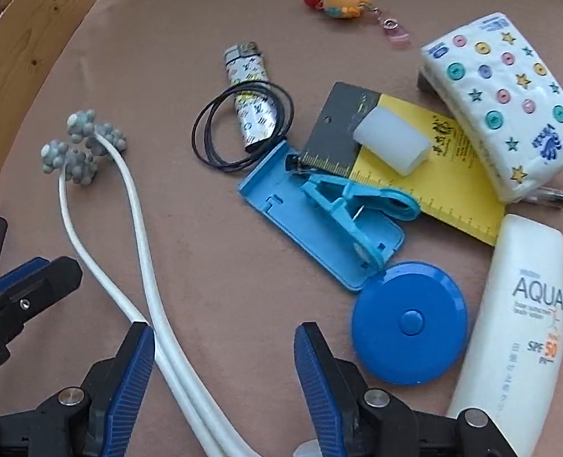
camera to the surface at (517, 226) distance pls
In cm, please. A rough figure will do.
About 12cm
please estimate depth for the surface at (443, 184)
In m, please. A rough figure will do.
About 0.14m
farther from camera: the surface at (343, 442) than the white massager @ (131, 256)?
Nope
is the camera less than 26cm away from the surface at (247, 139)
Yep
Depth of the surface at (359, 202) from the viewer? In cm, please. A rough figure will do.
About 15cm
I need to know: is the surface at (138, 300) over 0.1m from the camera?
Yep
